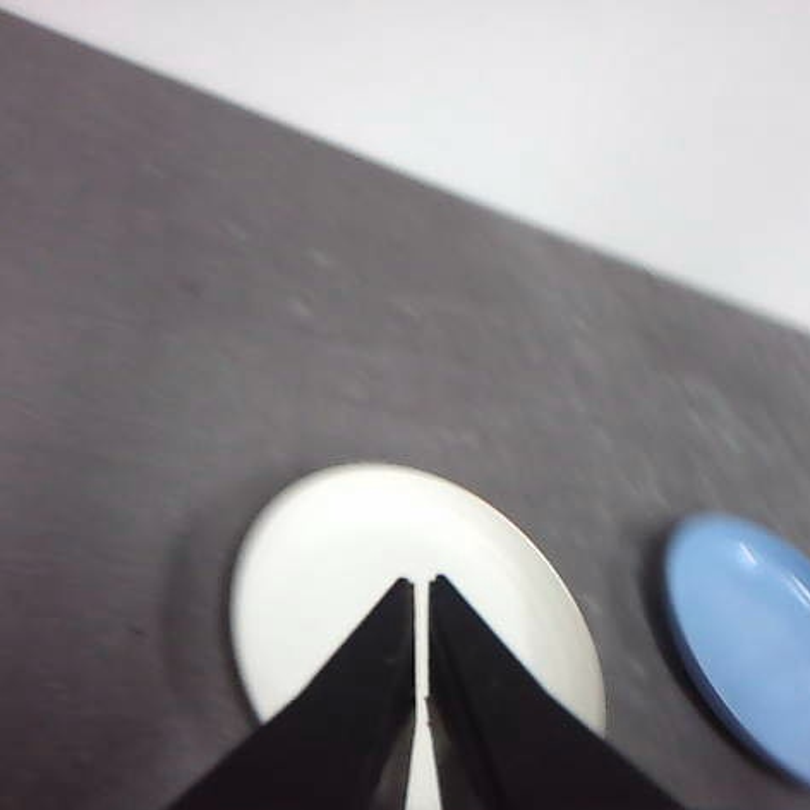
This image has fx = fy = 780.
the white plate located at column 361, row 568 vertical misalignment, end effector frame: Down: 15.5 cm.
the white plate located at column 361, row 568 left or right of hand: Left.
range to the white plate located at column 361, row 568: 42.0 cm.
